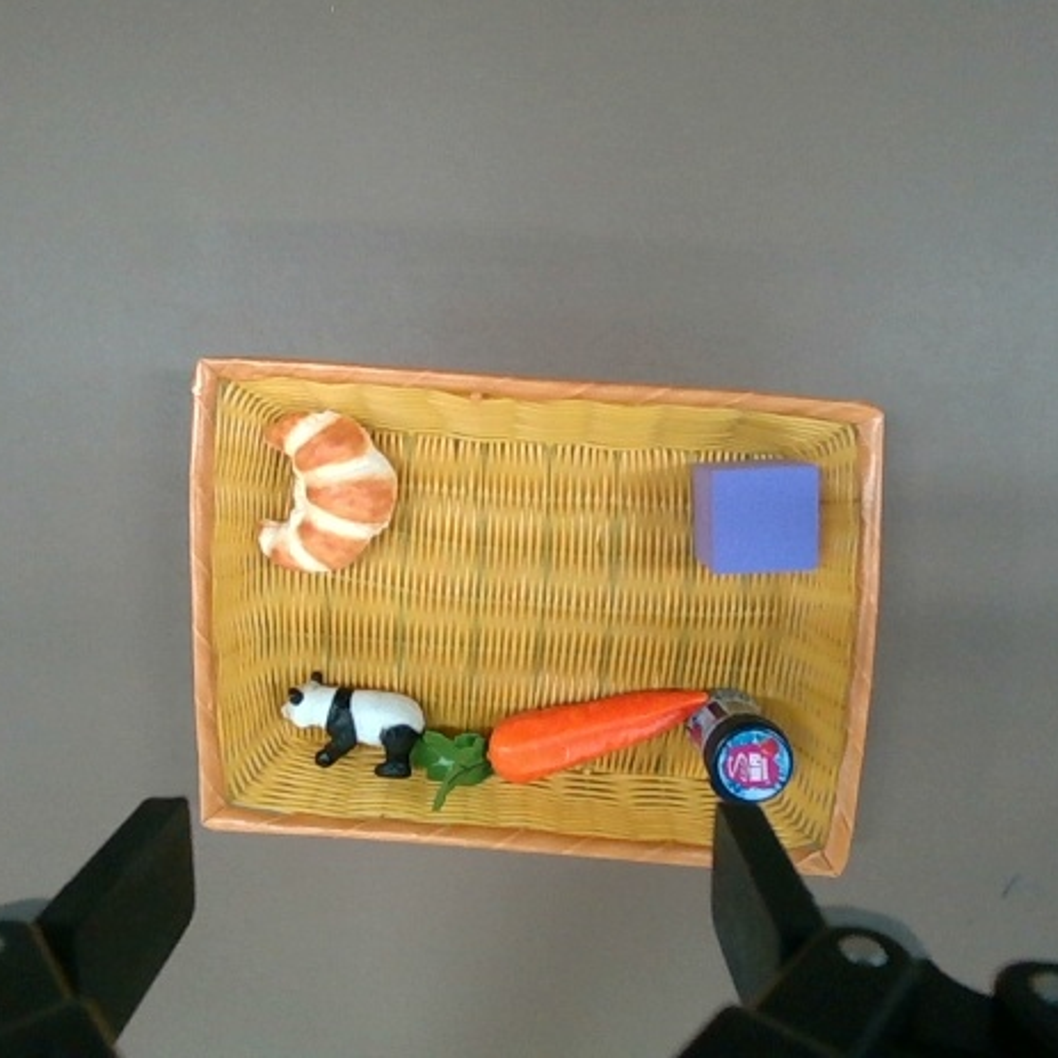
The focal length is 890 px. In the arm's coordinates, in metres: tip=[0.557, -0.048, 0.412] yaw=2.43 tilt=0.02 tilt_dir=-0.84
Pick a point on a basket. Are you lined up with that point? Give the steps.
Basket: pixel (533, 576)
Where the gripper would land: (506, 561)
Gap right in the image ≈ 0.017 m
Gap up in the image ≈ -0.010 m
Image right, in the arm's axes = (cos(yaw), sin(yaw)) = (cos(2.43), sin(2.43)) = (-0.757, 0.653)
Image up, in the arm's axes = (-sin(yaw), cos(yaw)) = (-0.653, -0.757)
Move = gap right × image right + gap up × image up = 0.017 × (-0.757, 0.653) + (-0.010) × (-0.653, -0.757) = (-0.006, 0.019) m
Goal = tip + move = (0.557, -0.048) + (-0.006, 0.019) = (0.551, -0.029) m
Distance to move = √((-0.006)² + 0.019²) = 0.01992 m
Lined up (within 0.02 m)? 0.01992 < 0.02, so yes
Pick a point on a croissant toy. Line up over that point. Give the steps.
Croissant toy: pixel (346, 485)
Where the gripper would land: (506, 561)
Gap right in the image ≈ -0.092 m
Gap up in the image ≈ 0.054 m
Image right, in the arm's axes = (cos(yaw), sin(yaw)) = (cos(2.43), sin(2.43)) = (-0.757, 0.653)
Image up, in the arm's axes = (-sin(yaw), cos(yaw)) = (-0.653, -0.757)
Move = gap right × image right + gap up × image up = -0.092 × (-0.757, 0.653) + 0.054 × (-0.653, -0.757) = (0.034, -0.101) m
Goal = tip + move = (0.557, -0.048) + (0.034, -0.101) = (0.591, -0.149) m
Distance to move = √(0.034² + (-0.101)²) = 0.107 m
Already lined up (within 0.02 m)? 0.107 ≥ 0.02, so no
